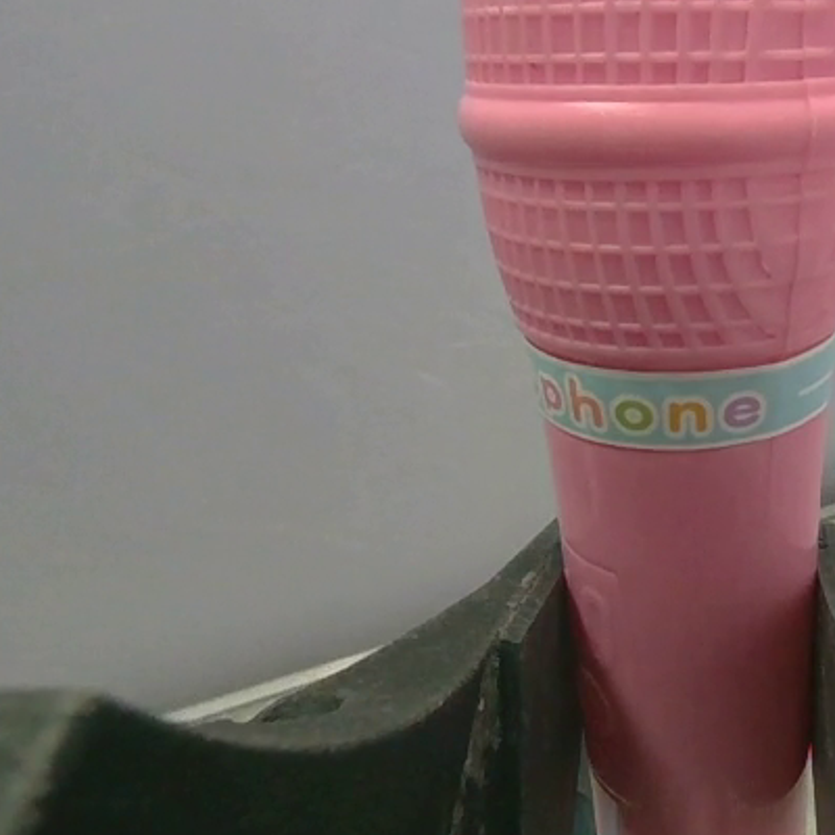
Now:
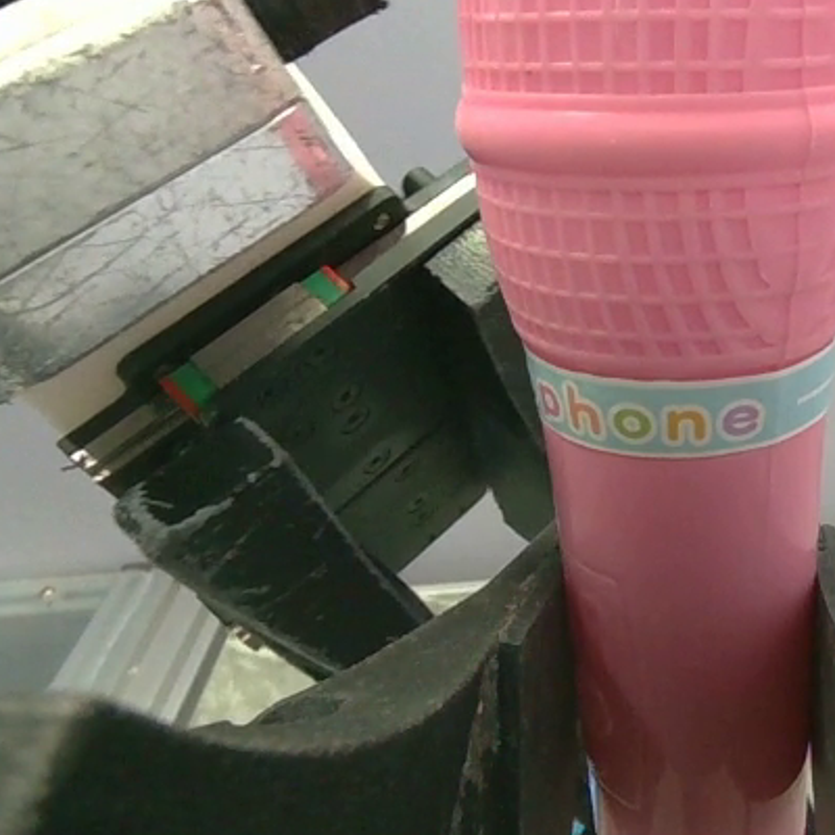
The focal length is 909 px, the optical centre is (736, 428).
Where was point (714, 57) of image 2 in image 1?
moved
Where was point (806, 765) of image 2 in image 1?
moved
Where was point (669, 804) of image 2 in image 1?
moved
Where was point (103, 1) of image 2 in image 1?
out of view
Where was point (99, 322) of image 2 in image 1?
moved
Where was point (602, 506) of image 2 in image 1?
moved
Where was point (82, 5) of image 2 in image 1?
out of view
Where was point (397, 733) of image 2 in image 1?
on the gripper
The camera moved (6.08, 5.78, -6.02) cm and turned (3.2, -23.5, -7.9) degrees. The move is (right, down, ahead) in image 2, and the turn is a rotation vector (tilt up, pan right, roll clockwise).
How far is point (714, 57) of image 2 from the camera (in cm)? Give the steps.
Match in image 1: it moved, so can't triangulate
Depth by eye ≈ 7.9 cm
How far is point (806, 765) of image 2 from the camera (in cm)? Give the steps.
Match in image 1: it moved, so can't triangulate
Depth by eye ≈ 13.1 cm
